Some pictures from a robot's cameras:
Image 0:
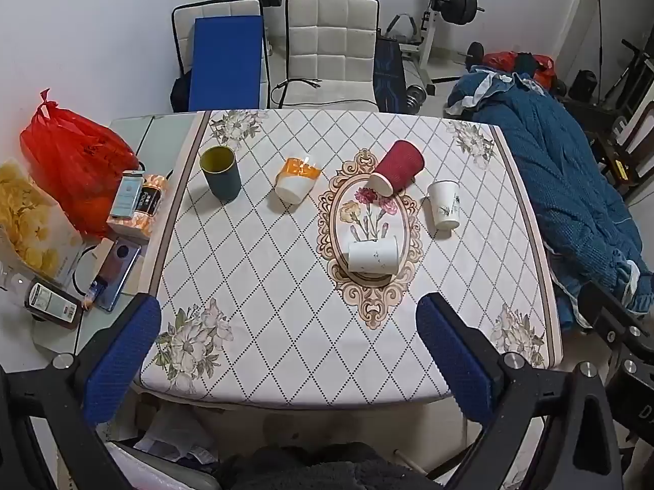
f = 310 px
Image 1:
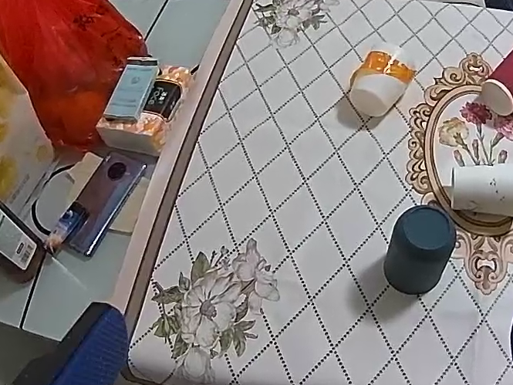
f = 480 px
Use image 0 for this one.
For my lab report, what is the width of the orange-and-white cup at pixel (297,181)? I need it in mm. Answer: 72 mm
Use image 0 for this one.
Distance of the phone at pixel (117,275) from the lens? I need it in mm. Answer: 549 mm
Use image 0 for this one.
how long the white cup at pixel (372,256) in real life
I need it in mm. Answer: 92 mm
